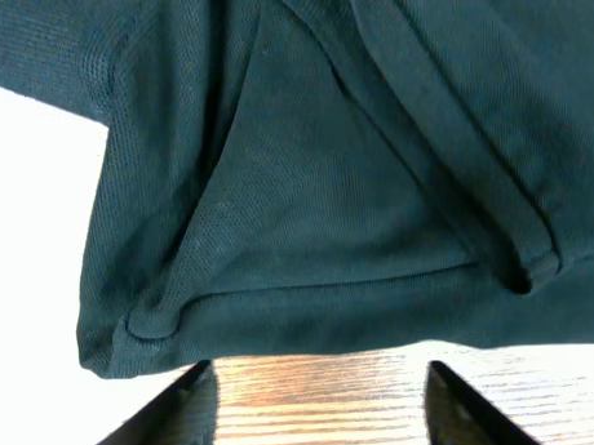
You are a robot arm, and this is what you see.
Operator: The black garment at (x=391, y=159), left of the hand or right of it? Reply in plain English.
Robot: The black garment at (x=391, y=159) lies to the gripper's right.
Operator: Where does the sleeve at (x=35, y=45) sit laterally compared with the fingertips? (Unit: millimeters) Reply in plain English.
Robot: The off-center distance of the sleeve at (x=35, y=45) from the gripper centerline is 70 millimeters to the left.
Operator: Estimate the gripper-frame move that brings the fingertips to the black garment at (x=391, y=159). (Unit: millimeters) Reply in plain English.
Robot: Measured from the fingertips in the gripper's own frame, the black garment at (x=391, y=159) lies 24 millimeters to the right, 32 millimeters up and 69 millimeters forward.
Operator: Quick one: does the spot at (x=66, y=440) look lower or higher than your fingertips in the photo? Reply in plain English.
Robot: In the photo, the spot at (x=66, y=440) appears lower than the fingertips.
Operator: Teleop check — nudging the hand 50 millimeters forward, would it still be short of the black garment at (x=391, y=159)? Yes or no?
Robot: yes
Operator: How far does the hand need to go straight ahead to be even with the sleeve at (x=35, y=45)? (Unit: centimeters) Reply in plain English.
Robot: The approach depth from the fingertips to the sleeve at (x=35, y=45) is about 4.0 centimeters.
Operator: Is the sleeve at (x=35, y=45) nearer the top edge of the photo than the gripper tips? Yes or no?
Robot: Yes.
